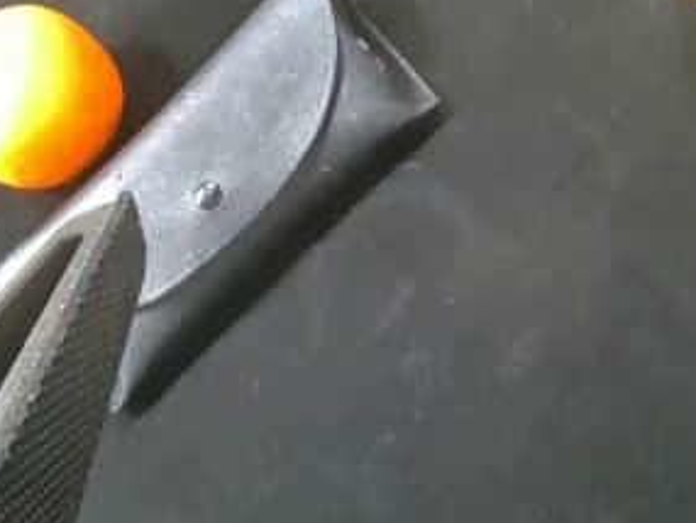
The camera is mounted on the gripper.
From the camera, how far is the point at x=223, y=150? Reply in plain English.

Somewhere near 27.7 centimeters.

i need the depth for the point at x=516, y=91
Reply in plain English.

Looks like 27.2 centimeters.

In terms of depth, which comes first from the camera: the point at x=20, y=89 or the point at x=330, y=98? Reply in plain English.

That would be the point at x=330, y=98.

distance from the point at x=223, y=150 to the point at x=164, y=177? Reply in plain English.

Somewhere around 2.4 centimeters.

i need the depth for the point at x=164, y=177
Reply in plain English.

The point at x=164, y=177 sits about 28.2 centimeters away.

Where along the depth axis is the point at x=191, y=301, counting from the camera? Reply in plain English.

27.6 centimeters, roughly.

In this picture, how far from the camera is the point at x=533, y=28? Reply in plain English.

That's 27.8 centimeters.

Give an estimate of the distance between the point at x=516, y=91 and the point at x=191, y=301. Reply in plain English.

Just about 13.3 centimeters.

